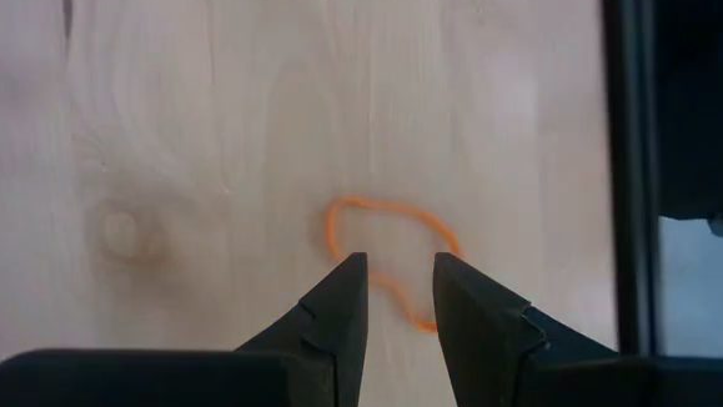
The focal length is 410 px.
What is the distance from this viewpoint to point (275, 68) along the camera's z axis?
150mm

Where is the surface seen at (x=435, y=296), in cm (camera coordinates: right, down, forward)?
(1.8, 2.3, 10.1)

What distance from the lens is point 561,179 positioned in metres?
0.196

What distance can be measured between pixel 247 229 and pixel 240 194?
0.52 inches

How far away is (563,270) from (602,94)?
9.2cm

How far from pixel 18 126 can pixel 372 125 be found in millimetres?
119

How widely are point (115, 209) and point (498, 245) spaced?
0.155 metres

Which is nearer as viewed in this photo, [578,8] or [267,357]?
[267,357]

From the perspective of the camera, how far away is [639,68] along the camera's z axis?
0.676 ft

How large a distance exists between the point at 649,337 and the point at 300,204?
0.659 feet

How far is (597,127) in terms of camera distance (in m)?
0.203

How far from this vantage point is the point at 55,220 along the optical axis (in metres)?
0.130

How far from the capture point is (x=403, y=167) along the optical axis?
6.63 inches

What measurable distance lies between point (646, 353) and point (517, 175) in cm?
12.7

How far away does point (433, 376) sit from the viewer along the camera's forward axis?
17.6cm

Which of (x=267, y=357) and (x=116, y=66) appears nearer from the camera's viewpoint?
(x=267, y=357)

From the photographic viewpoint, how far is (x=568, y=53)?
0.195 metres

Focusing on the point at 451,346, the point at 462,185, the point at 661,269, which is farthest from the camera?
the point at 661,269

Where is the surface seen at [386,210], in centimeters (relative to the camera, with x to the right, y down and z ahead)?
(1.0, 0.3, 16.6)

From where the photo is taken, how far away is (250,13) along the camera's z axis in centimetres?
14.7

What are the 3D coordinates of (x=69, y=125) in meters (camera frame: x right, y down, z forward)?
(-0.095, -0.025, 0.130)

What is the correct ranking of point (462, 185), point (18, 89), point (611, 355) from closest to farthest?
point (611, 355)
point (18, 89)
point (462, 185)

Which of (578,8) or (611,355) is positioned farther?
(578,8)
